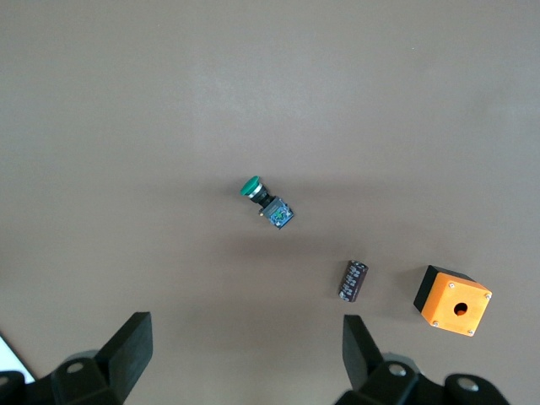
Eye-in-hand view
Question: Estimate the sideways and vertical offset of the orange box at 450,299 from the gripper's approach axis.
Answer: Right by 28.3 centimeters; down by 12.2 centimeters

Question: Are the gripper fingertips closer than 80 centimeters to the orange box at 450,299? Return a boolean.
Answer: True

